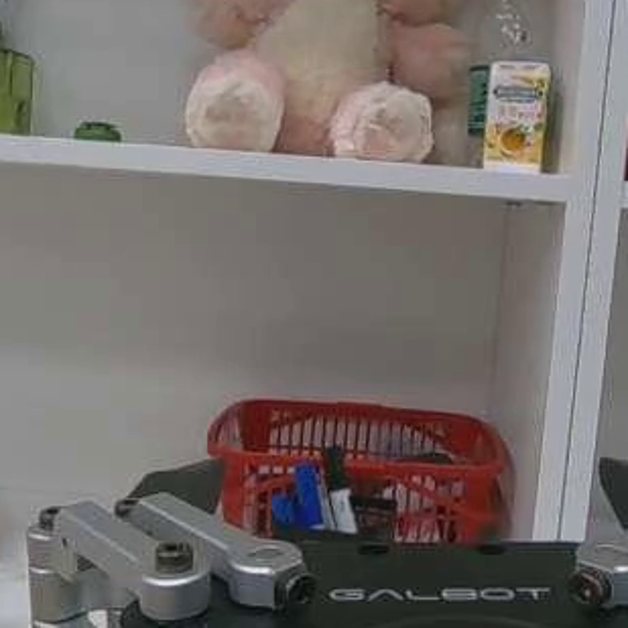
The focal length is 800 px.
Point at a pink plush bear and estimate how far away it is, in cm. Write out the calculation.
Location: (336, 64)
Edges: (198, 3), (441, 21)
Apparent size = √((441 − 198)² + (21 − 3)²) = 244 px
Actual size ≈ 20.8 cm
Distance = focal length × actual size ÷ apparent size = 800 × 20.8 ÷ 244 = 68.2 cm
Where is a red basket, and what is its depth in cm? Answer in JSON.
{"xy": [448, 503], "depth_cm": 62.2}
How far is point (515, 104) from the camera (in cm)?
56.6
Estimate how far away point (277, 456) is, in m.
0.616
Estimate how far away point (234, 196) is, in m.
0.777
